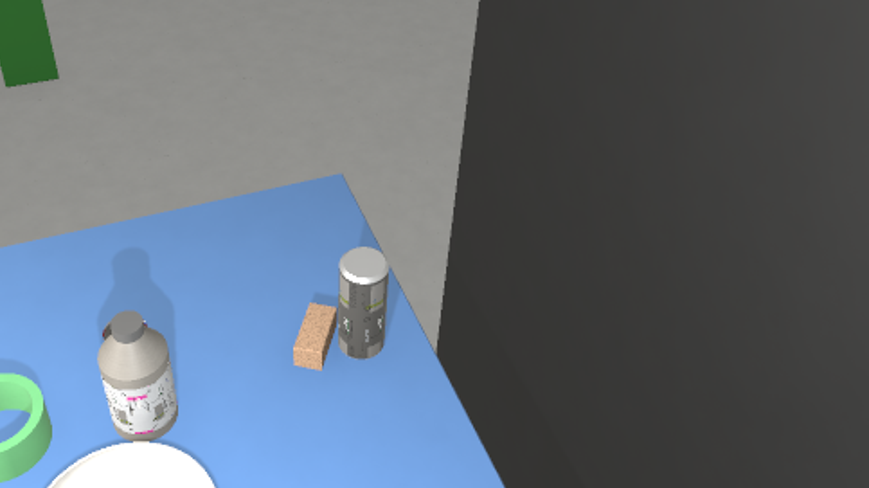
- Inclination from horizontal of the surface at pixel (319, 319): 0 deg
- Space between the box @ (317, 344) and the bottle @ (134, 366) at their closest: 13.1cm
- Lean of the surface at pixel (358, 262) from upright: 90 deg
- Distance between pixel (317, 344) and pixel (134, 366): 21.2cm
